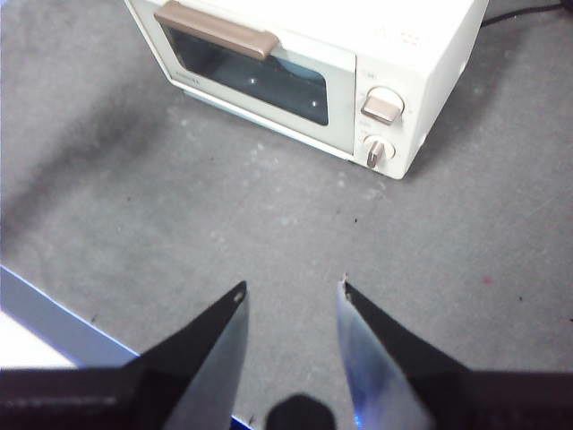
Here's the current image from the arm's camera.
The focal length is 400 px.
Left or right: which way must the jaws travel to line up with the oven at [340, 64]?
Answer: Right!
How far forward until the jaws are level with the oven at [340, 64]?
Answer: I'd say 0.273 m.
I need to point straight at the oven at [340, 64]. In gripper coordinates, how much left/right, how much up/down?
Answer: It's 0.043 m to the right and 0.066 m up in the gripper's frame.
